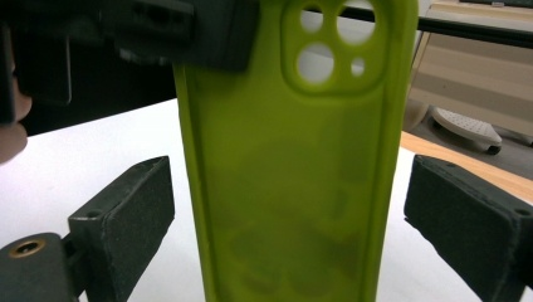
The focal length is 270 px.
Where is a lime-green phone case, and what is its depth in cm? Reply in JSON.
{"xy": [291, 140], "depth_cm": 8.6}
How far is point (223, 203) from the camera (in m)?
0.113
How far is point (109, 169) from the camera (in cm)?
32.2
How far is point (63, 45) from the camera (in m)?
0.092
